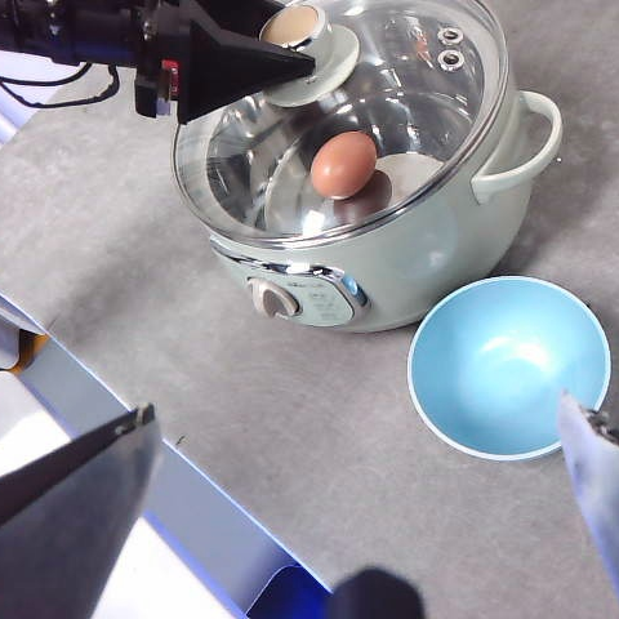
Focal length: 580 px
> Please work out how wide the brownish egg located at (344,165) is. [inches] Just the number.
2
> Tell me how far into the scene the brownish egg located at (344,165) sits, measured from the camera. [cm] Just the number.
43
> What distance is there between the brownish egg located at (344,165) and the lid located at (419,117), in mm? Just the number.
90
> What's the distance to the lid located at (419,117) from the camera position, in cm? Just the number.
48
